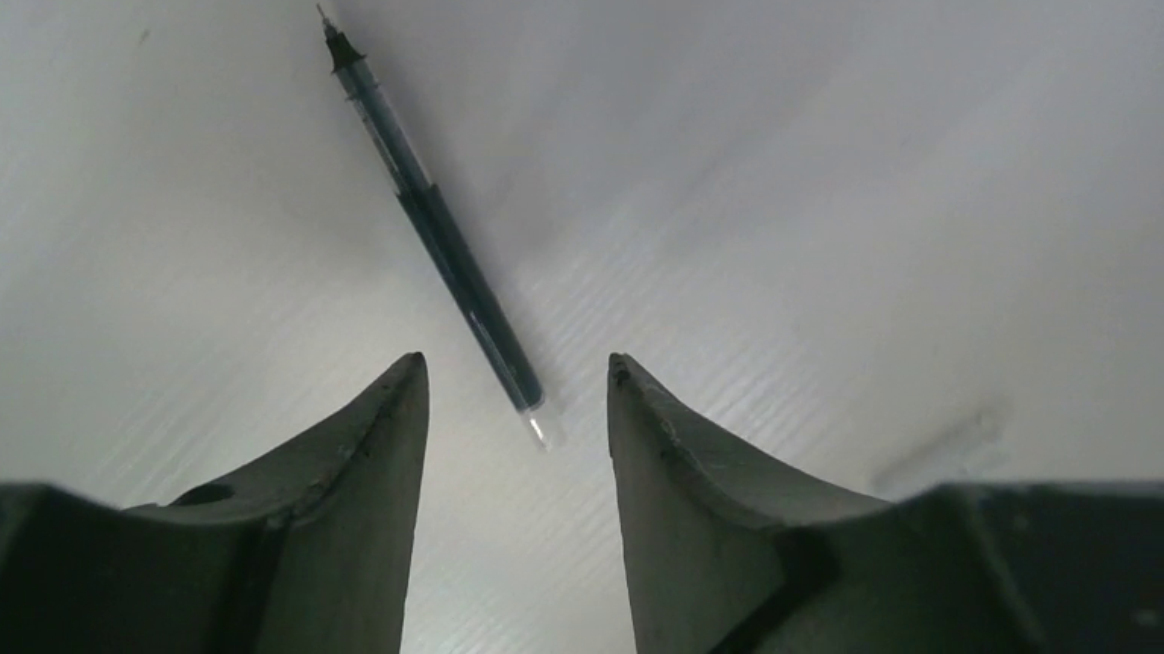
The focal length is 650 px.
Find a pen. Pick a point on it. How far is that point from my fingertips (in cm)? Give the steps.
Where the fingertips would meet: pixel (517, 370), depth: about 14.9 cm
Pen: pixel (419, 198), depth: about 15.6 cm
Ahead = object depth - fingertip depth = 15.6 - 14.9 = 0.7 cm
Right of the fingertips: about -2.3 cm
Down from the fingertips: about -4.0 cm
Distance = sqrt(ahead^2 + right^2 + down^2) = sqrt(0.7^2 + (-2.3)^2 + (-4.0)^2) = 4.7 cm
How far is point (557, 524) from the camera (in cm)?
19.9
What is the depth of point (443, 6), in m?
0.145
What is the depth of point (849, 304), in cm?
18.0
